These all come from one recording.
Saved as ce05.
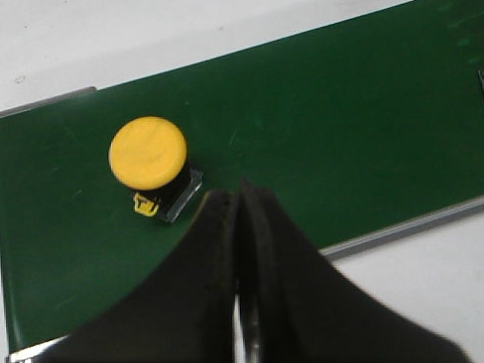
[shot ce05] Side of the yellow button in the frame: left.
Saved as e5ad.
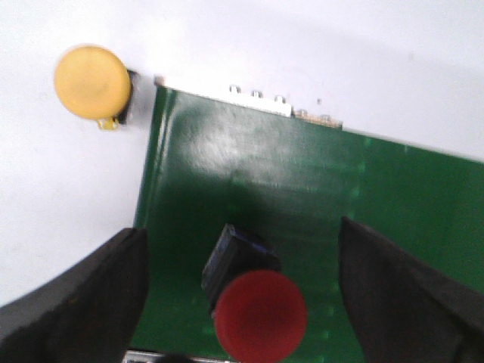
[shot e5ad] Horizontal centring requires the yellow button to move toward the right.
